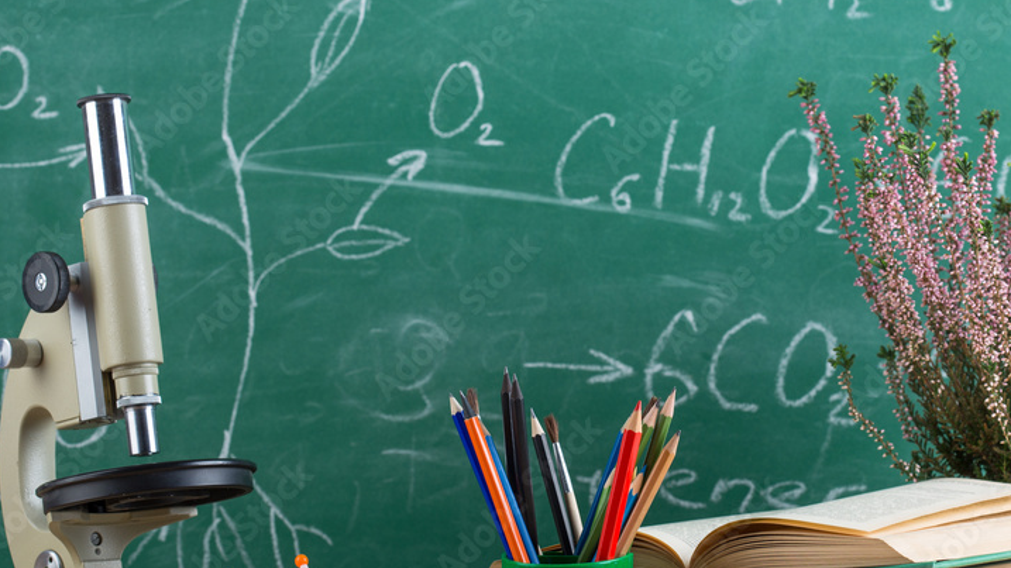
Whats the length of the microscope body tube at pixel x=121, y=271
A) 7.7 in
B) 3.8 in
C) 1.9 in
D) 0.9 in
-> A)
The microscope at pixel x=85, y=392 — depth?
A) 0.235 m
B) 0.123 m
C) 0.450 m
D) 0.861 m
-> D)
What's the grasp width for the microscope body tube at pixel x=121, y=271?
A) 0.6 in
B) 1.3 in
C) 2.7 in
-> B)
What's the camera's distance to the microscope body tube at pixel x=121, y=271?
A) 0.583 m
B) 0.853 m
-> B)
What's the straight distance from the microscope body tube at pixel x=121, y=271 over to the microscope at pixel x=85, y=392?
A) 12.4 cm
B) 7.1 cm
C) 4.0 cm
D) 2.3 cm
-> B)
